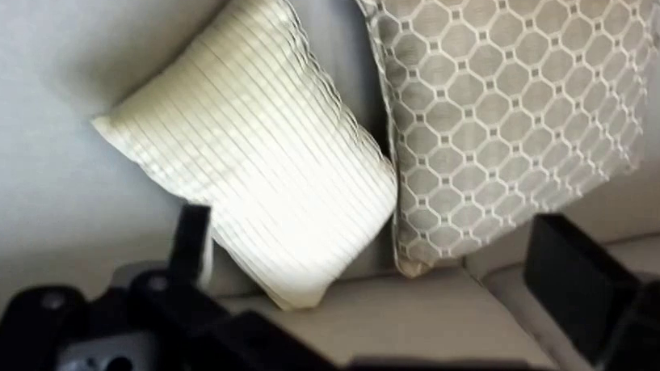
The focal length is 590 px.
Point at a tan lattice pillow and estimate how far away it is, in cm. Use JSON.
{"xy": [519, 69], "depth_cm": 77.2}
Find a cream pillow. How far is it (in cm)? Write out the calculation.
Position in the image: (275, 152)
Edges: (184, 51), (363, 251)
Span in pixels = √((363 − 184)² + (251 − 51)²) = 268 px
Actual span ≈ 36.7 cm
Depth = focal length × actual span / span in pixels = 590 × 36.7 / 268 = 80.8 cm
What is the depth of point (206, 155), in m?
0.725
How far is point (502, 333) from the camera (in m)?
0.858
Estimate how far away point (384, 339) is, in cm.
83.1
